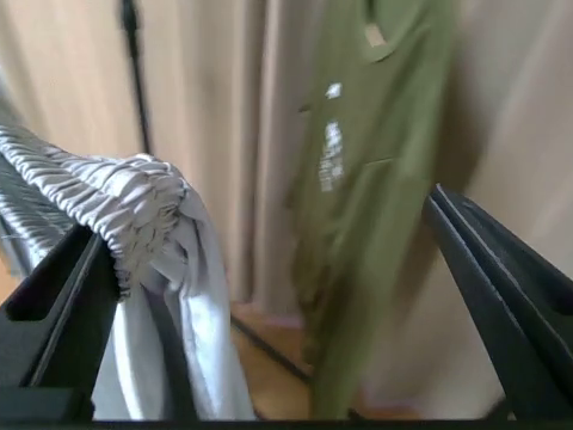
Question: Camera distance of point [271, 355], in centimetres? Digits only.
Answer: 98.7

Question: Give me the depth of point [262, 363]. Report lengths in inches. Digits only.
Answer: 38.2

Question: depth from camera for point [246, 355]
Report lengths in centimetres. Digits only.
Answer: 99.3

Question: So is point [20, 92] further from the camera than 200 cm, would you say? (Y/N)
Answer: N

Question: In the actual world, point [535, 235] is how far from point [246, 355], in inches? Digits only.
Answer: 28.2

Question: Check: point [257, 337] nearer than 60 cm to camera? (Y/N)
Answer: N

